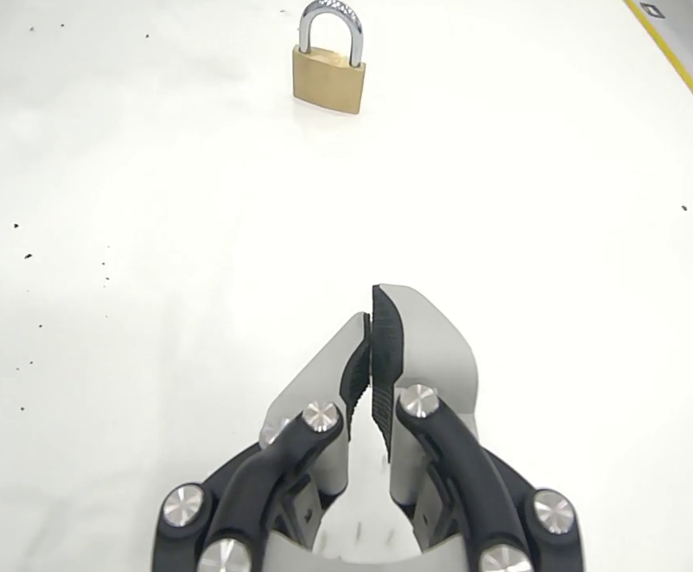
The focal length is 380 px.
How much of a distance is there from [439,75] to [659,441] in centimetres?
27.4

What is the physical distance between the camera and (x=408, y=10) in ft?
1.054

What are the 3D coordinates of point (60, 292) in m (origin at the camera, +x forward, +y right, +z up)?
(0.190, -0.143, -0.003)

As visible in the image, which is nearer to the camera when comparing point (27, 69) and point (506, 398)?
point (506, 398)

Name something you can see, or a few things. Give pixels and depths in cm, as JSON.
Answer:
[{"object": "lock", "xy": [329, 72], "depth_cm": 23.6}, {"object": "white table", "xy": [554, 227], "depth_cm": 23.6}]

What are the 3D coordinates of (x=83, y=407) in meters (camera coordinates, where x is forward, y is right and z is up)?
(0.166, -0.117, -0.054)

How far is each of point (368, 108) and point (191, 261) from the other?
0.513ft

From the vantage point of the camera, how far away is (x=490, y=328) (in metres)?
0.200

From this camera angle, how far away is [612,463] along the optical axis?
17.5 cm

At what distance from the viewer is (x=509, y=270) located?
218 millimetres

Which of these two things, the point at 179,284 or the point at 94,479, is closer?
the point at 94,479

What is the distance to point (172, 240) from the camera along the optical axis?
0.679 ft

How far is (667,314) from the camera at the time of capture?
21.7cm

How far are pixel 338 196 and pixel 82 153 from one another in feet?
0.510

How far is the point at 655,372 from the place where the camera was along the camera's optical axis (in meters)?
0.199

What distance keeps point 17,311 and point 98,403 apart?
0.067m

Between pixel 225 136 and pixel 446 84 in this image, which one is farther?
pixel 446 84

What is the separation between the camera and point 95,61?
264 millimetres
